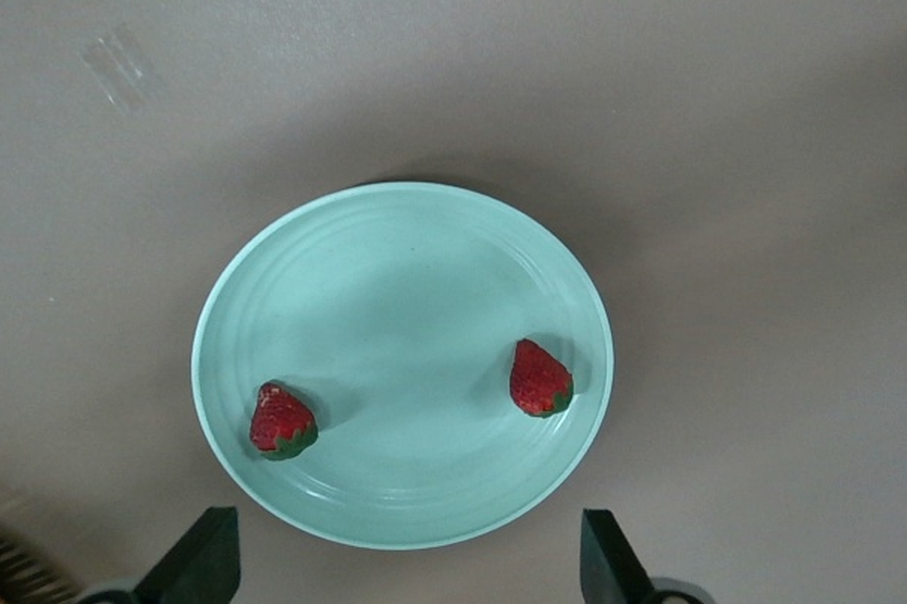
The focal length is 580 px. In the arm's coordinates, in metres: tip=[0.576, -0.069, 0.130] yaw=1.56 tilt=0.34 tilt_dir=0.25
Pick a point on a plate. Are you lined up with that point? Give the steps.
Plate: at (401, 298)
Going straight down, the gripper lands at: (401, 322)
Offset right in the image ≈ 0.000 m
Offset up in the image ≈ 0.012 m
Image right, in the arm's axes = (cos(yaw), sin(yaw)) = (cos(1.56), sin(1.56)) = (0.011, 1.000)
Image up, in the arm's axes = (-sin(yaw), cos(yaw)) = (-1.000, 0.011)
Move = offset right · image right + offset up · image up = 0.000 · (0.011, 1.000) + 0.012 · (-1.000, 0.011) = (-0.012, 0.000) m
Target = tip + move = (0.576, -0.069) + (-0.012, 0.000) = (0.564, -0.069) m
Length of the move = √((-0.012)² + 0.000²) = 0.012 m
Lined up (within 0.02 m)? 0.012 < 0.02, so yes
